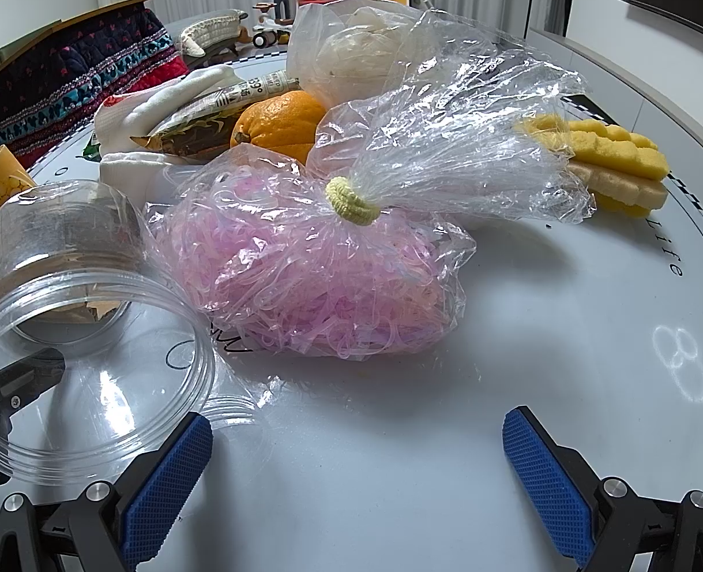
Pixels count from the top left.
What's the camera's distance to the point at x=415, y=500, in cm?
The camera is 8.7 cm from the point at x=415, y=500.
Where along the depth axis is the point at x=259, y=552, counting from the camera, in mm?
It's roughly 76 mm from the lens.
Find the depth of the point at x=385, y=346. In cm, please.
About 10.3 cm.
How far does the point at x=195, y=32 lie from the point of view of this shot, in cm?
Its depth is about 146.4 cm.
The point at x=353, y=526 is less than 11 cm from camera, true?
Yep.
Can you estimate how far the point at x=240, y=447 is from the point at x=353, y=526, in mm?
approx 42 mm
